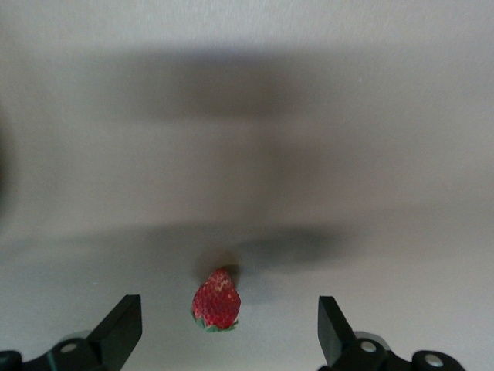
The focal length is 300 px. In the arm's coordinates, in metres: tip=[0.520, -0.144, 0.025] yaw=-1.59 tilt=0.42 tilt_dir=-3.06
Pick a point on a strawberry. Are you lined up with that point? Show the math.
Strawberry: pixel (217, 299)
Where the gripper would land: (230, 263)
Error right in the image ~ -0.009 m
Error up in the image ~ -0.008 m
Image right, in the arm's axes = (cos(yaw), sin(yaw)) = (cos(-1.59), sin(-1.59)) = (-0.019, -1.000)
Image up, in the arm's axes = (-sin(yaw), cos(yaw)) = (1.000, -0.019)
Move = error right * image right + error up * image up = -0.009 * (-0.019, -1.000) + (-0.008) * (1.000, -0.019) = (-0.008, 0.009) m
Target = tip + move = (0.520, -0.144) + (-0.008, 0.009) = (0.512, -0.135) m
Length of the move = sqrt((-0.008)**2 + 0.009**2) = 0.012 m
Lined up (within 0.02 m)? 0.012 < 0.02, so yes
